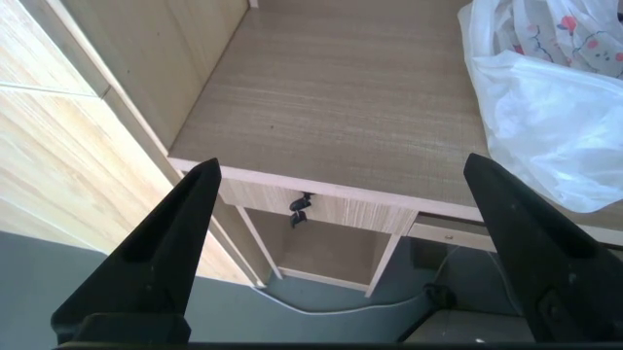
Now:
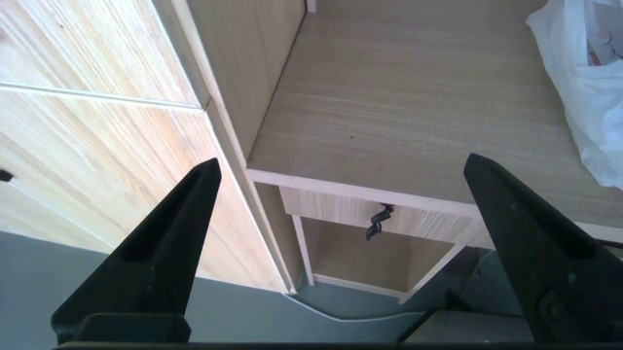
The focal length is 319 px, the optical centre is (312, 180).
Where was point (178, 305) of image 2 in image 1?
on the gripper
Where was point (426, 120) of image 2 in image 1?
[347, 110]
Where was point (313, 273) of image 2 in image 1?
[278, 266]
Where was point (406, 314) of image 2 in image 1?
[375, 307]
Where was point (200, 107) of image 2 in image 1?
[96, 95]
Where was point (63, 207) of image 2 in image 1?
[18, 199]
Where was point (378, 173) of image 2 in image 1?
[291, 161]
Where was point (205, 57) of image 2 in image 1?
[92, 47]
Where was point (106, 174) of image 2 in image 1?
[42, 164]
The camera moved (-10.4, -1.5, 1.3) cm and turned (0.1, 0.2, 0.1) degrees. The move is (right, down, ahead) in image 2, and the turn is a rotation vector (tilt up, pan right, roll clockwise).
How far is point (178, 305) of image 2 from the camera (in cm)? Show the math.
Match in image 1: it moves with the camera, so can't triangulate
Depth by eye: about 9.2 cm
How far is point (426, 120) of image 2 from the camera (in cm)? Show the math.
Match in image 1: (347, 110)
Lens distortion: small
Without the rotation = (347, 110) rotated by (-0.1, -0.2, -0.1) degrees = (346, 111)
Disparity in x = 346 - 426 = -80 px
Pixels from centre = 346 - 312 = 34 px
Depth = (focal length * move right - pixels from centre * move ahead) / disparity = (319 * (-10.4) - 34 * 1.3) / (-80) = (-3317.6 - 44.2) / (-80) = -3361.8 / (-80) = 42.0 cm
